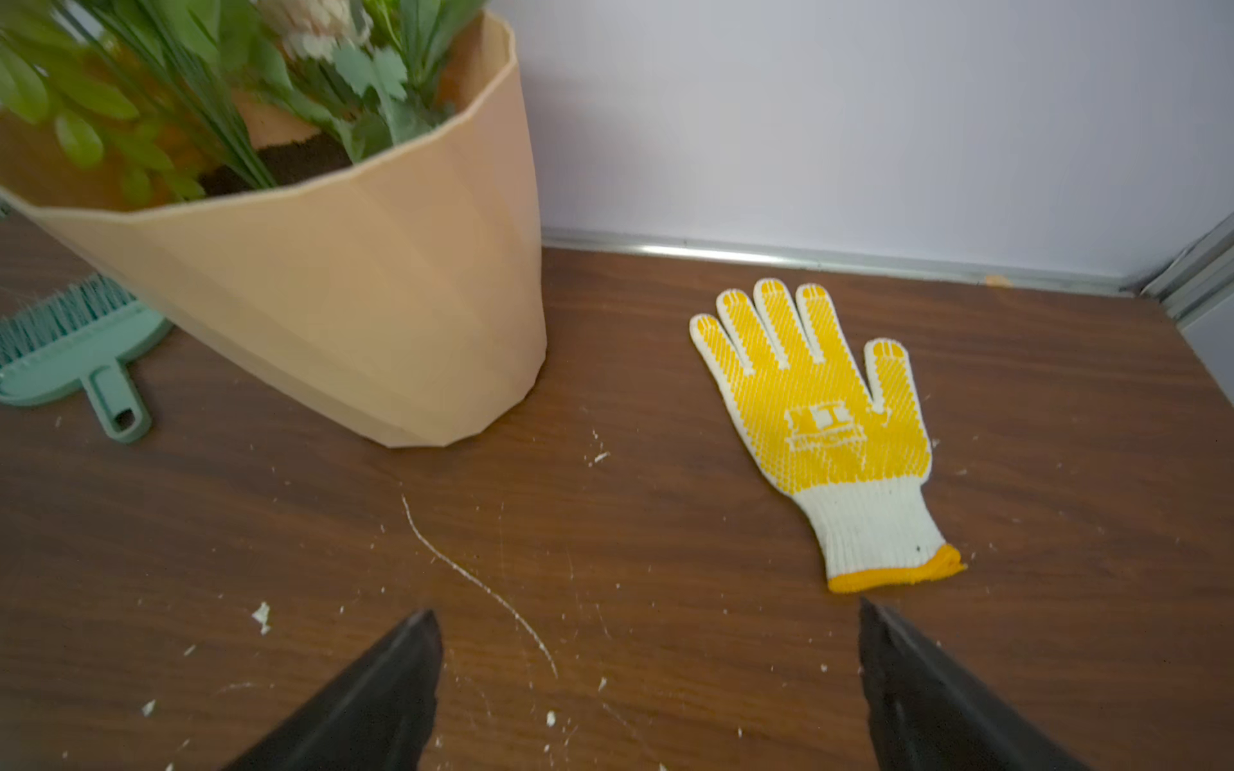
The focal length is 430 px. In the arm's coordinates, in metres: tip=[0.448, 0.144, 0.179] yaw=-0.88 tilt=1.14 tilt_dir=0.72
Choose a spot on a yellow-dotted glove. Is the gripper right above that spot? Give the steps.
Yellow-dotted glove: at (837, 443)
Where the gripper would land: (653, 703)
Error right in the image: about 0.121 m
Error up in the image: about 0.129 m
Image right, in the arm's axes = (cos(yaw), sin(yaw)) = (cos(-0.88), sin(-0.88)) = (0.637, -0.771)
Image up, in the arm's axes = (-sin(yaw), cos(yaw)) = (0.771, 0.637)
Move = error right * image right + error up * image up = 0.121 * (0.637, -0.771) + 0.129 * (0.771, 0.637) = (0.177, -0.011) m
Goal = tip + move = (0.448, 0.144) + (0.177, -0.011) = (0.625, 0.133) m
Length of the move = sqrt(0.177^2 + (-0.011)^2) = 0.177 m
Lined up (within 0.02 m)? 0.177 >= 0.02, so no
